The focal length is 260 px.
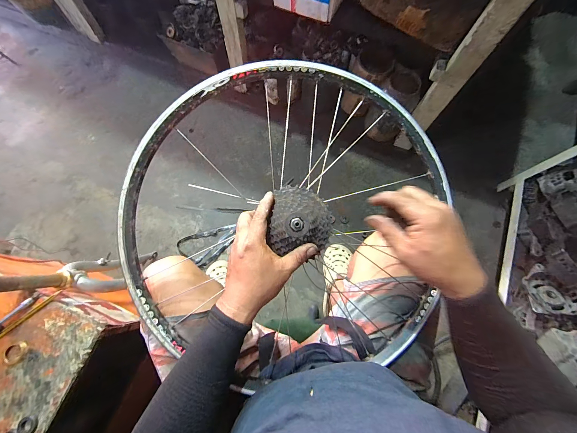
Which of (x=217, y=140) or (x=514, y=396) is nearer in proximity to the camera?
(x=514, y=396)

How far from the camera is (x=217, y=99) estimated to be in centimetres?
119.7

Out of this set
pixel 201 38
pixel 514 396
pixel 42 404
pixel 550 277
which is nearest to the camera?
pixel 514 396

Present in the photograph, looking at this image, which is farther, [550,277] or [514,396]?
[550,277]

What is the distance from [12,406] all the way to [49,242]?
27.26 inches

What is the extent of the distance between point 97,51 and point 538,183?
77.94 inches

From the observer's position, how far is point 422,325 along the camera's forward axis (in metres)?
0.440

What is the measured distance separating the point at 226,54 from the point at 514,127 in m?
1.323

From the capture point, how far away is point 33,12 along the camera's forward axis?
116.8 cm

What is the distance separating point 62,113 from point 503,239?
199.5cm

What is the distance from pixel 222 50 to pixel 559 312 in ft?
4.650

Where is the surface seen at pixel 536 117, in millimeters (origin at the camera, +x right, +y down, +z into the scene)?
(1149, -459, 1200)

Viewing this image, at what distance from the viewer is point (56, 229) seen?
101.8 cm

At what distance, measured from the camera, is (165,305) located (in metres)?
0.440

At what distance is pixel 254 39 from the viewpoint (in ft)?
3.553

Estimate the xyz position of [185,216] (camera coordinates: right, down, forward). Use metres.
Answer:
(-0.419, -0.001, 1.054)

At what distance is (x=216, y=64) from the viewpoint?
105.3 cm

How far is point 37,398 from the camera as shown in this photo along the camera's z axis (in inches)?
18.30

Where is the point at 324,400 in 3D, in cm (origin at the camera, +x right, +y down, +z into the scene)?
(4.6, 23.5, 33.0)

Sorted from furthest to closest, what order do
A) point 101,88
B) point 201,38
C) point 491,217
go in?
point 101,88 > point 491,217 > point 201,38

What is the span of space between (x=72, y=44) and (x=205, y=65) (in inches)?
30.89

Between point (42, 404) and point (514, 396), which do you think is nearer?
point (514, 396)

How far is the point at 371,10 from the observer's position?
2.368 feet
